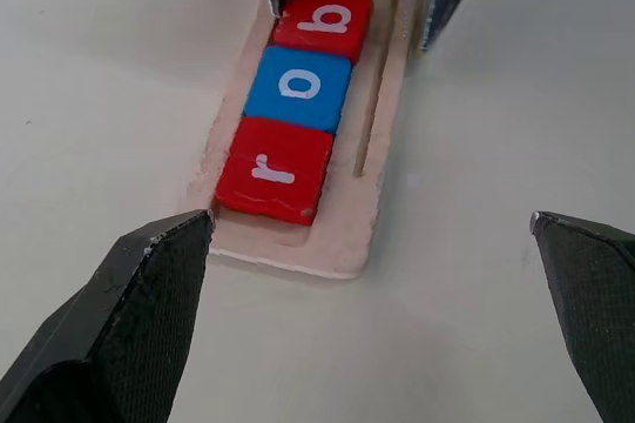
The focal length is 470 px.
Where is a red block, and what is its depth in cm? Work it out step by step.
Pixel: (325, 17)
Edges: (285, 5), (367, 26)
Apparent size = √((367 - 285)² + (26 - 5)²) = 85 px
True size ≈ 3.3 cm
Distance = focal length × true size / apparent size = 470 × 3.3 / 85 = 18.2 cm
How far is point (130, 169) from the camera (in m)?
0.158
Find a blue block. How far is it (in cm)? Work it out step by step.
Pixel: (299, 87)
Edges: (256, 78), (344, 96)
Apparent size = √((344 - 256)² + (96 - 78)²) = 90 px
True size ≈ 3.2 cm
Distance = focal length × true size / apparent size = 470 × 3.2 / 90 = 16.7 cm
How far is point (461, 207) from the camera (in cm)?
15.1
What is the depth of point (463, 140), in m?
0.161
